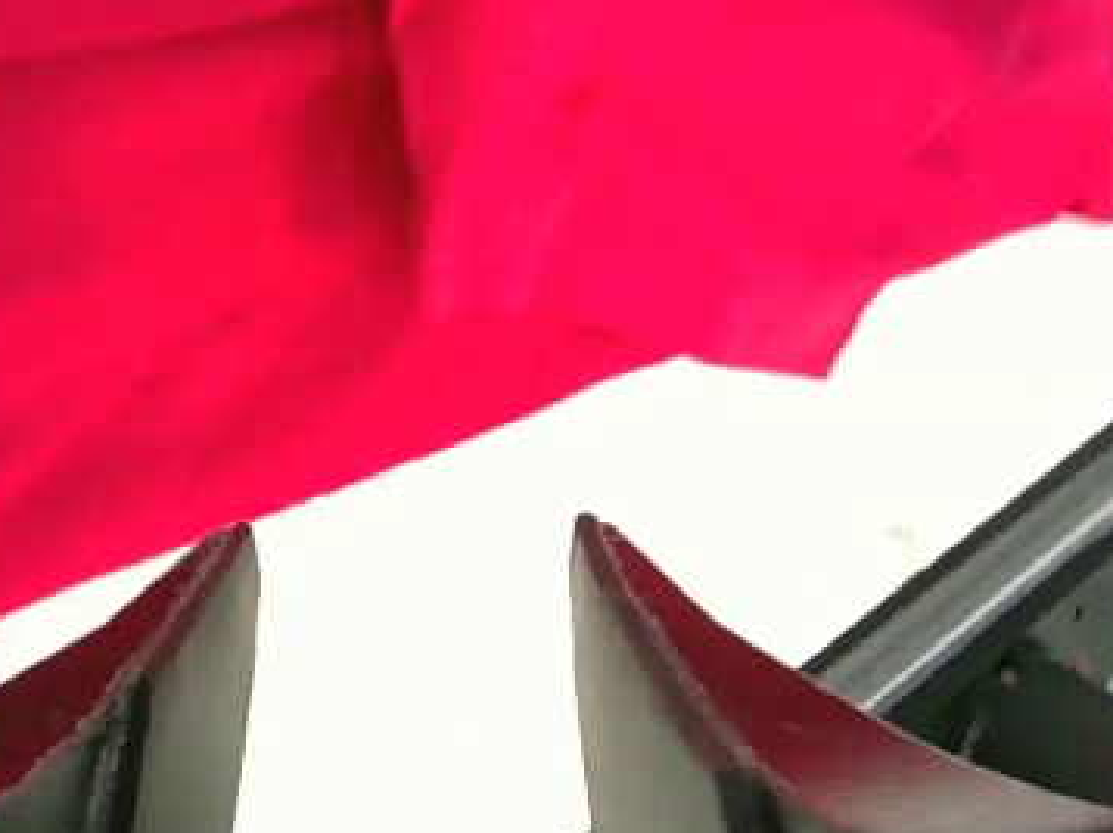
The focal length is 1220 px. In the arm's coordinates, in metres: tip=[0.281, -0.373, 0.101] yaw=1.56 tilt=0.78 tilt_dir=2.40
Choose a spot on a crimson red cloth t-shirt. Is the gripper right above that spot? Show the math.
Crimson red cloth t-shirt: pixel (26, 116)
Going straight down, the gripper lands at: (144, 374)
Offset right in the image ≈ -0.017 m
Offset up in the image ≈ 0.047 m
Image right, in the arm's axes = (cos(yaw), sin(yaw)) = (cos(1.56), sin(1.56)) = (0.011, 1.000)
Image up, in the arm's axes = (-sin(yaw), cos(yaw)) = (-1.000, 0.011)
Move = offset right · image right + offset up · image up = -0.017 · (0.011, 1.000) + 0.047 · (-1.000, 0.011) = (-0.047, -0.016) m
Target = tip + move = (0.281, -0.373) + (-0.047, -0.016) = (0.234, -0.389) m
Distance to move = √((-0.047)² + (-0.016)²) = 0.050 m
Lined up (within 0.02 m)? 0.050 ≥ 0.02, so no
